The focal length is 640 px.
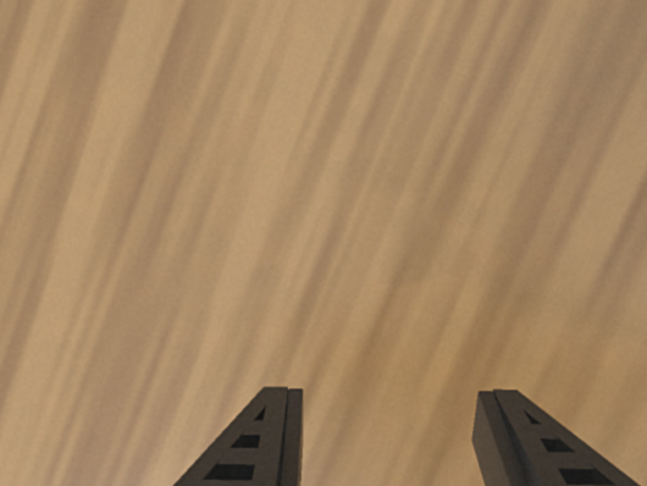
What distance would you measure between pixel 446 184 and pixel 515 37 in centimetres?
3.0

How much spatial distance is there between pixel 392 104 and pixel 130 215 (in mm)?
59

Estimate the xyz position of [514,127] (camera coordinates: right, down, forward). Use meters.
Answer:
(0.035, -0.021, 0.117)

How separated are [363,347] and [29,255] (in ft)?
0.245

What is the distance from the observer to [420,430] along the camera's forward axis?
0.404 feet

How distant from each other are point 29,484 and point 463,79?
12.6 centimetres

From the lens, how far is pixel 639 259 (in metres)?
0.114

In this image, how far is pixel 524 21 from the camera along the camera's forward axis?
116 mm

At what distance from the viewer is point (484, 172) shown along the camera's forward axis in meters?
0.119

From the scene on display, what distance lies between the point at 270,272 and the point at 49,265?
0.049 metres

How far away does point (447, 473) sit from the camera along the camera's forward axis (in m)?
0.122

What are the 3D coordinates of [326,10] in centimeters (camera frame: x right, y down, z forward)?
(0.1, -4.5, 12.3)

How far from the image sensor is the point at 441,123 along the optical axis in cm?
12.0

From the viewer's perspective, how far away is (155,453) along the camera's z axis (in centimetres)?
13.4

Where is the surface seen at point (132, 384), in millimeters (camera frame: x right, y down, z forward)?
(-40, 30, 135)

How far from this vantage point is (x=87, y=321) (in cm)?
13.6

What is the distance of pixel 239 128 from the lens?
127 mm
